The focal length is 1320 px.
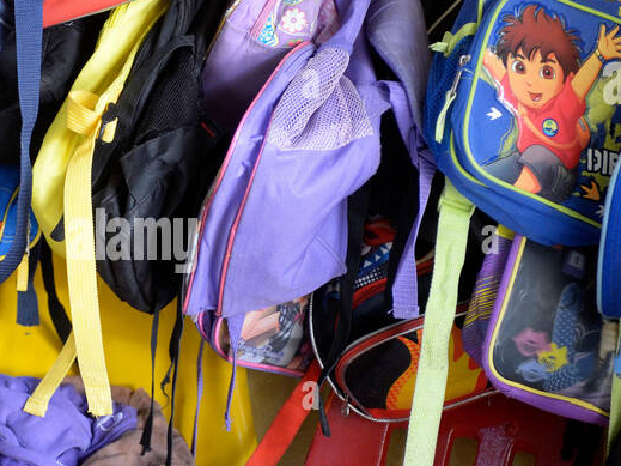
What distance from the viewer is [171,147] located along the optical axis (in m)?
1.50

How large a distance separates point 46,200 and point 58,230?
4 cm

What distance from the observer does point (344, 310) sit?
154 centimetres

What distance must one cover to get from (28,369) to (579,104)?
885mm

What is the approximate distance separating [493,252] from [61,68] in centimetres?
54

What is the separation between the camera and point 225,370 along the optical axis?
1.81m

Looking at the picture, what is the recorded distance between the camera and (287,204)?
56.0 inches

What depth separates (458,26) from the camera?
150 centimetres

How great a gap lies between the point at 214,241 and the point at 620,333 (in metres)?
0.44

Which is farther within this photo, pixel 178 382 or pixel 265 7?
pixel 178 382

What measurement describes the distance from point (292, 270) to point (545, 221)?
0.89 ft

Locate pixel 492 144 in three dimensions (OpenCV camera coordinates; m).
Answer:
(0.19, -0.09, 1.42)

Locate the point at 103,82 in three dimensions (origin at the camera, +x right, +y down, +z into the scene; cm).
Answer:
(-24, -18, 154)

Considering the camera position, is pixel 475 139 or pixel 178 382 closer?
pixel 475 139

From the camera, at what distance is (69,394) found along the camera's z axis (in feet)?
5.83

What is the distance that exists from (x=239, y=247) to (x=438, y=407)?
288mm

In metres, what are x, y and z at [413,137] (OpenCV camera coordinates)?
(0.11, -0.11, 1.53)

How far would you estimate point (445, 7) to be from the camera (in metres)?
1.68

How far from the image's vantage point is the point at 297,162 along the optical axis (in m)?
1.42

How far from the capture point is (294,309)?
5.32 feet

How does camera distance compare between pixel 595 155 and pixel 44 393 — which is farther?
pixel 44 393
